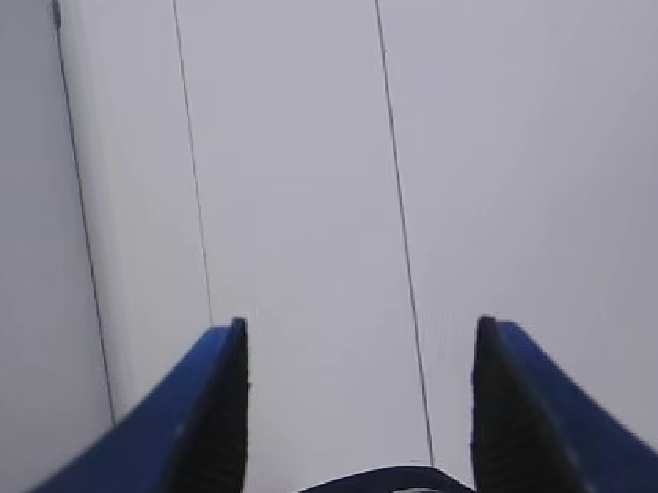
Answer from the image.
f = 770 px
Which is the more faraway one, the point at (335, 449) or the point at (551, 206)? Answer in a sentence.
Ranking the point at (335, 449) and the point at (551, 206) by depth, the farther comes out as the point at (335, 449).
Quick sanity check: the point at (655, 74) more than 2000 mm out from the camera? Return a boolean.
False
Give me the range from the camera to the point at (87, 305). (in millimeters) A rough figure will do. Answer in a sentence.
From the lens, the point at (87, 305) is about 1455 mm away.
What distance separates the point at (266, 137) from the camera? (in millimeters) A rough figure will do. Answer in a sentence.
The camera is separated from the point at (266, 137) by 1082 mm.
From this vantage point, how far off is the point at (421, 179)? (in millimeters) A rough figure will do. Answer in a sentence.
The point at (421, 179) lies at roughly 916 mm from the camera.
How far back from the lens is the point at (617, 454)? (in millimeters) A rough figure will do. Answer in a sentence.
From the viewpoint of this photo, the point at (617, 454) is 81 mm away.
Distance, the point at (551, 206) to the point at (617, 454)? (in millimeters) A rough figure will do. Answer in a sentence.
The segment joining the point at (551, 206) and the point at (617, 454) has a length of 759 mm.
